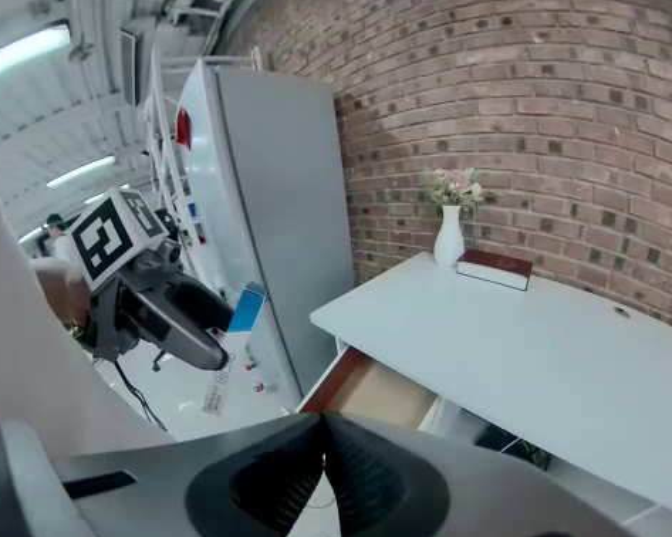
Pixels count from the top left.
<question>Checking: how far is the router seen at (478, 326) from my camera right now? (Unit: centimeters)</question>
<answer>no router in this image</answer>
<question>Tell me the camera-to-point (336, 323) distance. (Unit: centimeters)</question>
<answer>around 49.9 cm</answer>
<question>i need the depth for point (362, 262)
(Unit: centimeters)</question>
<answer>around 120.1 cm</answer>
